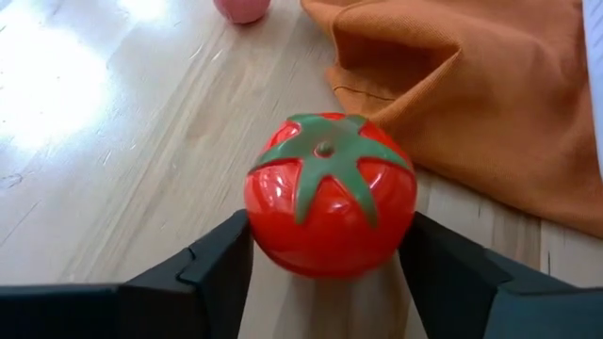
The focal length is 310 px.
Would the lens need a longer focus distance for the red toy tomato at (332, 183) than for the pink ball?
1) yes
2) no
2) no
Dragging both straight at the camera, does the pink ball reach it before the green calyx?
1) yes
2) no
2) no
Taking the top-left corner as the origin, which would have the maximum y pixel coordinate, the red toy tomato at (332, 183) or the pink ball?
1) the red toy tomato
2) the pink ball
1) the red toy tomato
